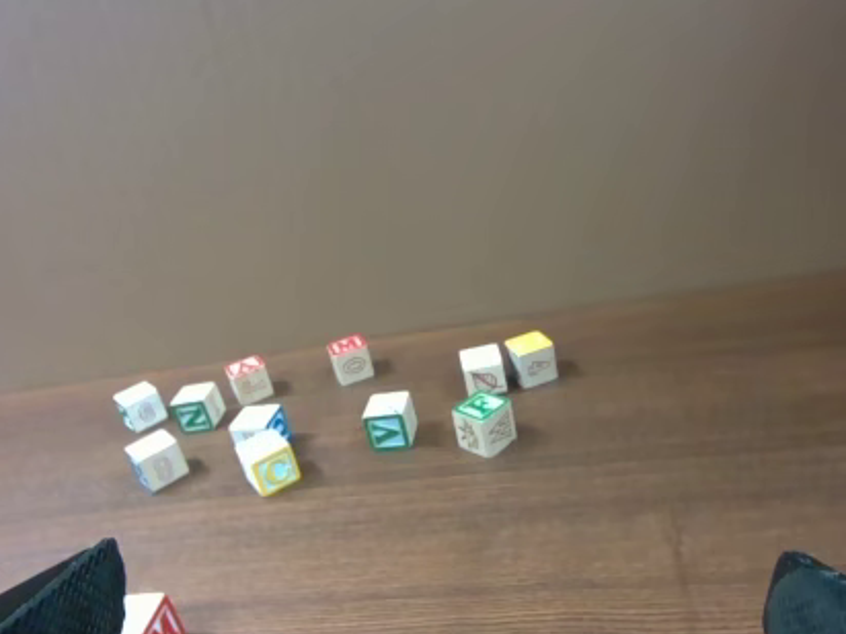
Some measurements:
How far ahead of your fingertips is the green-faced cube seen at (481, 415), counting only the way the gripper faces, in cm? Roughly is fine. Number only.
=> 30
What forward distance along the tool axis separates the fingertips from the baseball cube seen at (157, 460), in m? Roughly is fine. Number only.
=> 0.32
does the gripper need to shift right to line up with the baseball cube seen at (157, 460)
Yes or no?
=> no
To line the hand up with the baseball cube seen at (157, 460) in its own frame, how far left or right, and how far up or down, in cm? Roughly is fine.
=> 21 left; 21 down
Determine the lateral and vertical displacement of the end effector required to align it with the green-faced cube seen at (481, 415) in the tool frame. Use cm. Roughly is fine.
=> 2 right; 15 down
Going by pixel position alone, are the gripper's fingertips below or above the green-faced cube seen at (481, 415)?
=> below
